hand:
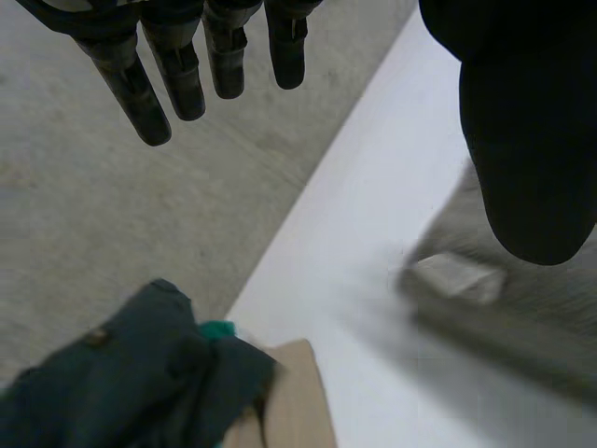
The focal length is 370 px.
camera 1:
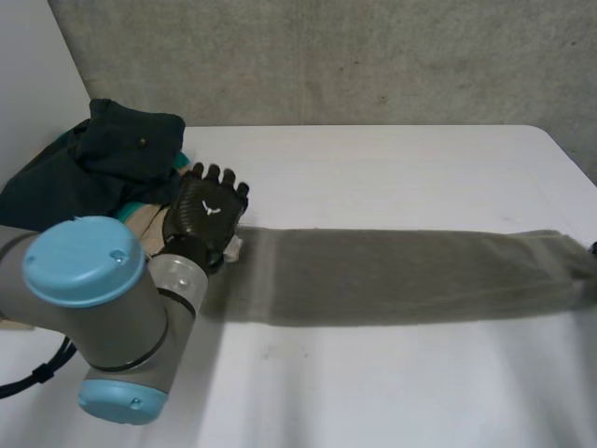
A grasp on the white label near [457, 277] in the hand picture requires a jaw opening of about 1.2 in.
